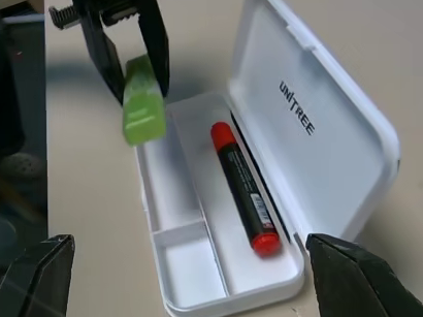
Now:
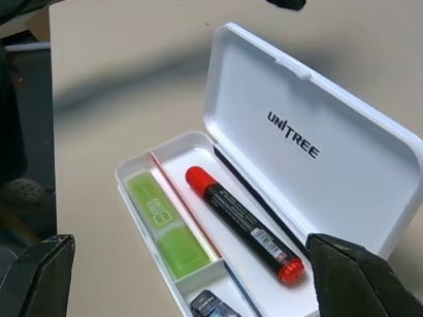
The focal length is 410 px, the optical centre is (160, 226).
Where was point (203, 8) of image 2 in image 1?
out of view
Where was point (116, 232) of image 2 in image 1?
[107, 201]
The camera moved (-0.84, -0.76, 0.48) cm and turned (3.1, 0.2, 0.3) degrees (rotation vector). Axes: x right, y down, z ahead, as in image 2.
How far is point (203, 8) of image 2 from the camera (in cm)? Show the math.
Match in image 1: out of view, so can't triangulate
Depth by eye: about 57.6 cm
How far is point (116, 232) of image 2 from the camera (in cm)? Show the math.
Match in image 1: (107, 201)
Lens distortion: small
Corrected for the turn = (107, 201) rotated by (-3.1, -0.2, -0.3) degrees = (106, 223)
Disparity in x = 106 - 116 = -10 px
Pixels from centre = 106 - 160 = -54 px
Depth = (focal length * move right - pixels from centre * move ahead) / disparity = (410 * (-0.84) - (-54) * 0.48) / (-10) = (-344.4 - (-25.92)) / (-10) = -318.48 / (-10) = 31.8 cm
